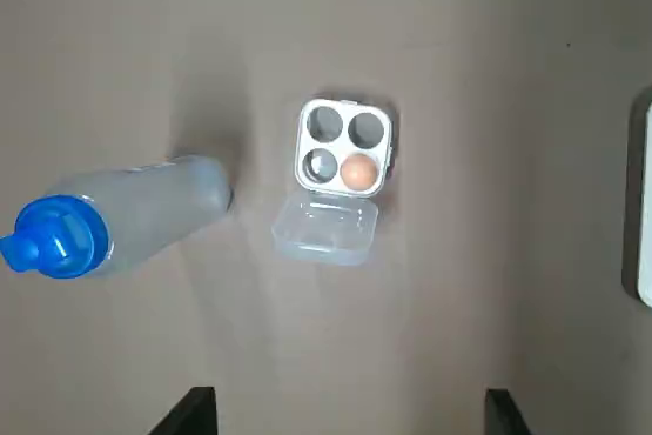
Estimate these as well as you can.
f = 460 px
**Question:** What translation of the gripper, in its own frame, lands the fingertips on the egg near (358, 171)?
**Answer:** 1.9 cm left / 9.0 cm up / 35.6 cm forward

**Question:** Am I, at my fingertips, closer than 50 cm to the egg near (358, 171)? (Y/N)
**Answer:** Y

